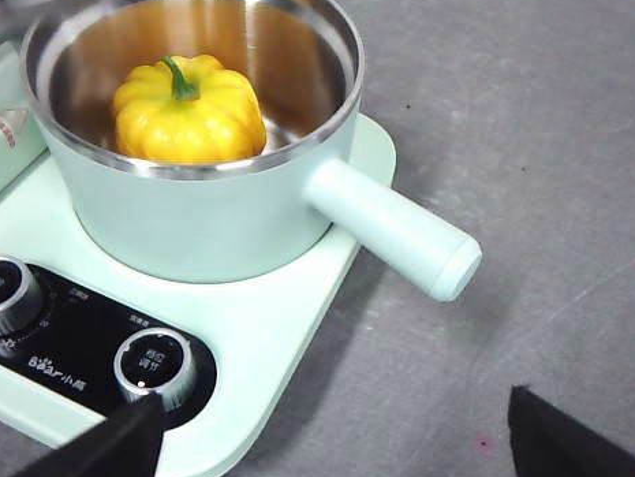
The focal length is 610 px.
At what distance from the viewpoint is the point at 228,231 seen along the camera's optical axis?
28.7 cm

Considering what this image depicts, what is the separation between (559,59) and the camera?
21.57 inches

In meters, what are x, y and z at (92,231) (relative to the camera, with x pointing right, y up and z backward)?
(-0.117, 0.003, -0.326)

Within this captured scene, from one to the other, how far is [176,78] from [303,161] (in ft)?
0.325

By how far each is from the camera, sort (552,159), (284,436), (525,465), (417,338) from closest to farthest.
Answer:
1. (525,465)
2. (284,436)
3. (417,338)
4. (552,159)

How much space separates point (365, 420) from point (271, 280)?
9.4cm

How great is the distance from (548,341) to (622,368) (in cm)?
4.5

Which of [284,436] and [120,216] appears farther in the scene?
[284,436]

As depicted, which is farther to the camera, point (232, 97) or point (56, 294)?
point (232, 97)

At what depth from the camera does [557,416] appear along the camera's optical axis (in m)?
0.104

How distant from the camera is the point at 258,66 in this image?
363 mm

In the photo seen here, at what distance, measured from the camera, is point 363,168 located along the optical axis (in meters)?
0.376

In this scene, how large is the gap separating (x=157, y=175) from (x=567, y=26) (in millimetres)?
472

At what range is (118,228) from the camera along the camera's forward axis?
0.984 feet

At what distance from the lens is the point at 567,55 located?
55.1 cm

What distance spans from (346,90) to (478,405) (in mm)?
189

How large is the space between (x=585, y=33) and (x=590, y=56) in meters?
0.034

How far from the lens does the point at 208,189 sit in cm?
26.1

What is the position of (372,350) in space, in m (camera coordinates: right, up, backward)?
(0.033, -0.067, -0.363)

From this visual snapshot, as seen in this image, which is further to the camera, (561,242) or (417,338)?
(561,242)

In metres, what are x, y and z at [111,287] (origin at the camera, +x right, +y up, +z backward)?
(-0.104, -0.025, -0.314)

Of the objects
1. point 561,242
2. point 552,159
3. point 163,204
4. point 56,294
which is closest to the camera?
point 163,204

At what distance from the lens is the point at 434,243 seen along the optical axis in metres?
0.260
